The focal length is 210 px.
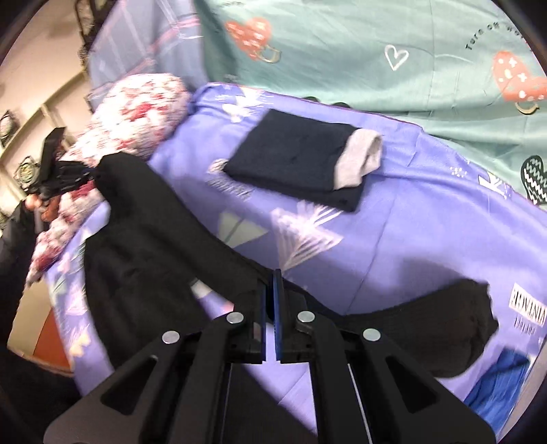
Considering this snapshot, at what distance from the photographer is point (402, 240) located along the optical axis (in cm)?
24.3

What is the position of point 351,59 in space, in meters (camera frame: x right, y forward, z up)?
(0.158, 0.297, 0.320)

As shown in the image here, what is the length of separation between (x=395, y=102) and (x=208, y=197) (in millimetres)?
407

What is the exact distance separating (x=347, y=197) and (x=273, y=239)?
12.1 centimetres

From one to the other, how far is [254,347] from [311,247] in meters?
0.222

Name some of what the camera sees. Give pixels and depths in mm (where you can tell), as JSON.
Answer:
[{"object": "blue cloth", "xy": [499, 383]}, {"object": "folded dark garment", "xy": [301, 161], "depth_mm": 294}]

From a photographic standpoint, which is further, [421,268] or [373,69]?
[373,69]

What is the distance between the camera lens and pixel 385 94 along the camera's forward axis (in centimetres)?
30.8

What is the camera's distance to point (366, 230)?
266 mm

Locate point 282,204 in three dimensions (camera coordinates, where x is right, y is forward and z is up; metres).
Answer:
(0.017, 0.320, 0.029)

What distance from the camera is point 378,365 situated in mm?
49

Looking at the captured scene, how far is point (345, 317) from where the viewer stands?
21.0 cm

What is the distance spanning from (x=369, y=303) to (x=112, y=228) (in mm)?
464

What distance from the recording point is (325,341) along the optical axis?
0.062 m

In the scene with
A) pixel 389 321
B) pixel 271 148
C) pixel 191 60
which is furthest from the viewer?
pixel 191 60

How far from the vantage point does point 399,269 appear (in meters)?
0.229

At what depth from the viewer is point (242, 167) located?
33.2cm

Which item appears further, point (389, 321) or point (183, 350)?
point (389, 321)
